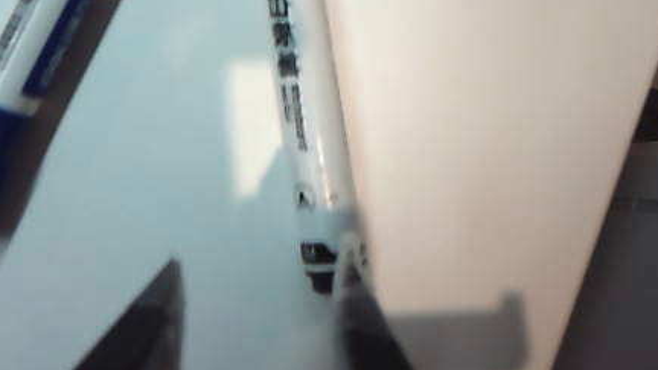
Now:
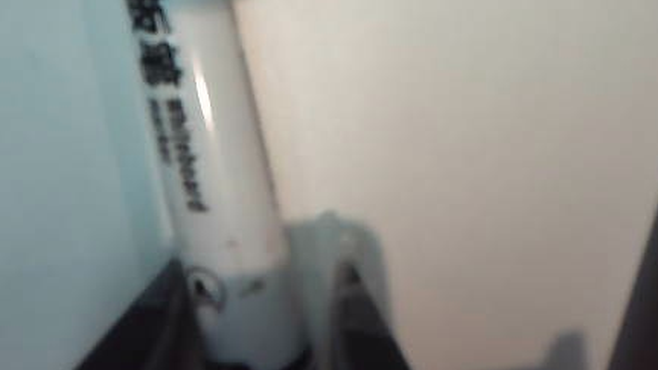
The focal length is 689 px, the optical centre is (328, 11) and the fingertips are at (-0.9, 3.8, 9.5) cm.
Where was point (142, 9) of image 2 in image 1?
[281, 34]
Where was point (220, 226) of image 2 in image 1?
[315, 159]
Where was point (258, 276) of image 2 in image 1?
[334, 192]
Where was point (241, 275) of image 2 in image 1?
[325, 189]
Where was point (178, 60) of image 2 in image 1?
[298, 63]
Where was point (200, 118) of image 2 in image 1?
[308, 96]
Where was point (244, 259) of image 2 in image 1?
[327, 180]
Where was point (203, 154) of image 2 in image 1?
[308, 117]
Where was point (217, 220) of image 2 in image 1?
[313, 155]
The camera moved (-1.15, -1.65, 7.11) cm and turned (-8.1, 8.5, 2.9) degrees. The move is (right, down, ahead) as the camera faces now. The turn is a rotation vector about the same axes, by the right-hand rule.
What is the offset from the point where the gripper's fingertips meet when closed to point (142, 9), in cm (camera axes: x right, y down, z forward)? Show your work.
Same point in image 1: (281, 34)
Lens distortion: small
Without the rotation = (281, 34) rotated by (8.1, -8.5, -2.9) degrees = (175, -59)
Shift in y = -59 − 9 = -68 px
Pixels from centre = -59 − 11 = -70 px
Depth = (focal length × move down − pixels from centre × move ahead) ÷ shift = (689 × (-1.65) − (-70) × 7.11) ÷ (-68) = (-1136.85 − (-497.7)) ÷ (-68) = -639.15 ÷ (-68) = 9.4 cm
Right of the camera = (x − centre x) × depth ÷ focal length = (142 − 328) × 9.4 ÷ 689 = -2.5 cm
Down from the camera = (y − centre y) × depth ÷ focal length = (9 − 11) × 9.4 ÷ 689 = 0.0 cm
From the fingertips = (right, down, depth) − fingertips = (-2.5, 0.0, 9.4) − (-0.9, 3.8, 9.5) = (-1.6, -3.8, -0.1) cm
Is that point where the fingertips would close? no
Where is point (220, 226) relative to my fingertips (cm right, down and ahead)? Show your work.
Same point in image 1: (315, 159)
Lens distortion: small
Without the rotation = (315, 159) rotated by (8.1, -8.5, -2.9) degrees = (218, 64)
Shift in y = 64 − 226 = -162 px
Pixels from centre = 64 − 11 = 53 px
Depth = (focal length × move down − pixels from centre × move ahead) ÷ shift = (689 × (-1.65) − 53 × 7.11) ÷ (-162) = (-1136.85 − 376.83) ÷ (-162) = -1513.68 ÷ (-162) = 9.3 cm
Right of the camera = (x − centre x) × depth ÷ focal length = (220 − 328) × 9.3 ÷ 689 = -1.5 cm
Down from the camera = (y − centre y) × depth ÷ focal length = (226 − 11) × 9.3 ÷ 689 = 2.9 cm
From the fingertips = (right, down, depth) − fingertips = (-1.5, 2.9, 9.3) − (-0.9, 3.8, 9.5) = (-0.6, -0.9, -0.2) cm
Is that point where the fingertips would close? yes
